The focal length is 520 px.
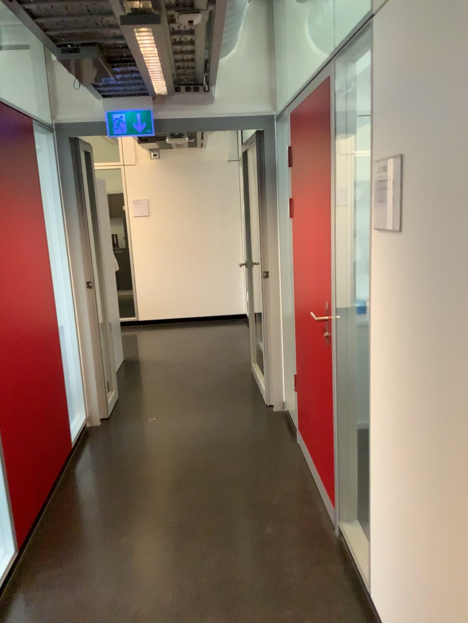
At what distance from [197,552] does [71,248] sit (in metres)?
2.19

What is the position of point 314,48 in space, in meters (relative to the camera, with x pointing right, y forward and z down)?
(0.51, 3.25, -1.61)

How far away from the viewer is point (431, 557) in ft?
4.44

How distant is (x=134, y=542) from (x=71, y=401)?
49.0 inches

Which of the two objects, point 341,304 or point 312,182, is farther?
point 312,182

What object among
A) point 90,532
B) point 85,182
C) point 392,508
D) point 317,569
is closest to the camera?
point 392,508

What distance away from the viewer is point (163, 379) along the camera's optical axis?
4.94m

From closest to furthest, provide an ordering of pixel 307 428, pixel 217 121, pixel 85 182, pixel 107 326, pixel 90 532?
pixel 90 532 < pixel 307 428 < pixel 217 121 < pixel 85 182 < pixel 107 326

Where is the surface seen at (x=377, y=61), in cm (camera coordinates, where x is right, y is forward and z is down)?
(44, 156, -74)

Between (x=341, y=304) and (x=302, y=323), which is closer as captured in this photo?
(x=341, y=304)

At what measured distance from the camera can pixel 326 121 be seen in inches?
90.0

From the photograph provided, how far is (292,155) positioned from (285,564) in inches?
75.1

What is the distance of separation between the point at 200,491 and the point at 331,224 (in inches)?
65.2

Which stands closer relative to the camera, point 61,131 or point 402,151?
point 402,151

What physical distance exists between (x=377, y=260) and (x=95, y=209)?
3.01 metres

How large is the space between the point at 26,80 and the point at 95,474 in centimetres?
255

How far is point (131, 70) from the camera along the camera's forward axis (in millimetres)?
2676

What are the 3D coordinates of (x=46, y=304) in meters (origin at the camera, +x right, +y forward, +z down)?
(-1.05, 2.91, 0.00)

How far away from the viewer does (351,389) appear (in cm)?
229

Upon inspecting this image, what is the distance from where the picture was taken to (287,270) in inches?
142

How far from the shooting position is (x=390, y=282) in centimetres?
157

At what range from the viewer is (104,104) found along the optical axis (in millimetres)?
3496

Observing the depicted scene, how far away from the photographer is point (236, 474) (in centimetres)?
308
